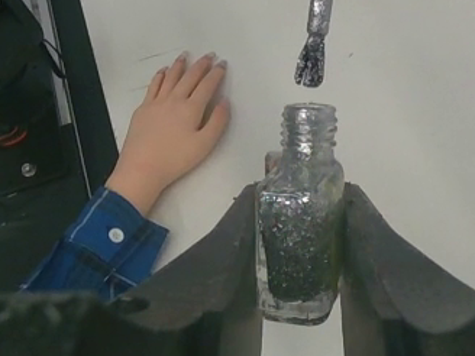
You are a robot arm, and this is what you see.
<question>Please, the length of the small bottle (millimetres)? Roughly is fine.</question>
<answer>Roughly 46 millimetres.</answer>
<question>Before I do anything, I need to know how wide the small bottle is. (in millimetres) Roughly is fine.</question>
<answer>Roughly 18 millimetres.</answer>
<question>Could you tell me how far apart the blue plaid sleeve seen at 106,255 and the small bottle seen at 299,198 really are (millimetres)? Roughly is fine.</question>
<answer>Roughly 375 millimetres.</answer>
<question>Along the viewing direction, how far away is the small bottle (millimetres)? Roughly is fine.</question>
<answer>Roughly 115 millimetres.</answer>
